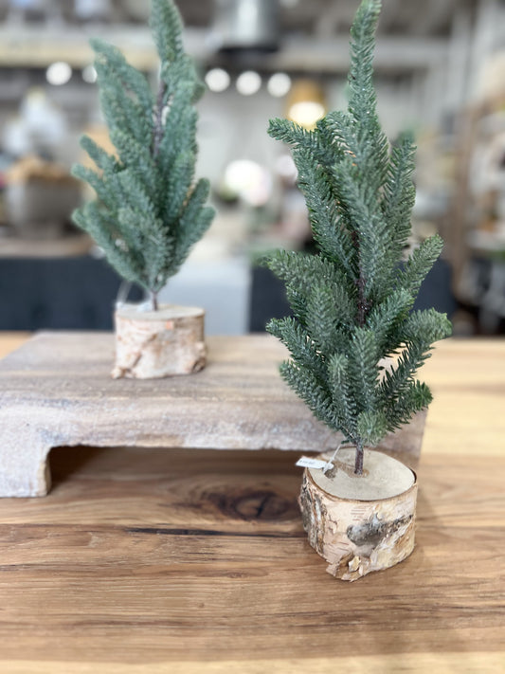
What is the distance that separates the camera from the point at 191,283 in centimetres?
204

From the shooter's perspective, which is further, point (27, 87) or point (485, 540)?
point (27, 87)

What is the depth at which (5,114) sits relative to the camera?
705 centimetres

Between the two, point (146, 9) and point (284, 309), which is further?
point (146, 9)

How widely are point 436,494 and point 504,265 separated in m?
3.72

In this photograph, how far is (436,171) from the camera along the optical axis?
5707mm

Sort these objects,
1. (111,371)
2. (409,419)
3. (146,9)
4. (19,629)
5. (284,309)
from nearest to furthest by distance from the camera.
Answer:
(19,629)
(409,419)
(111,371)
(284,309)
(146,9)

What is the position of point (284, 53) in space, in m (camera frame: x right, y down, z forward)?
(0.38, -3.33, 6.36)

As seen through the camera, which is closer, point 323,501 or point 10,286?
point 323,501

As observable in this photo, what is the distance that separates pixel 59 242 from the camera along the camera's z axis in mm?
1789

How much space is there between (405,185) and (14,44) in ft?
22.6

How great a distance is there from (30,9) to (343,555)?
21.7 ft

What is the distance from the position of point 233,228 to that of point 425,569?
2.98 metres

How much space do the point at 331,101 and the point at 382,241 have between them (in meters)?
7.51

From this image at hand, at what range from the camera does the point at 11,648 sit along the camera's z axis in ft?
1.37

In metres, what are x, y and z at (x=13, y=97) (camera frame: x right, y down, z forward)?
(-2.96, -2.98, 6.73)

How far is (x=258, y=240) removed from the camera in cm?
309

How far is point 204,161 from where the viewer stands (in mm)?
7984

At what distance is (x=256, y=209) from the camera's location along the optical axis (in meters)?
3.51

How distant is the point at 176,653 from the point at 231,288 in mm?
1693

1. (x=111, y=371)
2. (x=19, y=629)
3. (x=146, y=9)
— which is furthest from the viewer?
(x=146, y=9)

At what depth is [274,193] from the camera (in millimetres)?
8039

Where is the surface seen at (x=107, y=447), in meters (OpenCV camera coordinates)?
(-0.21, 0.16, 0.80)
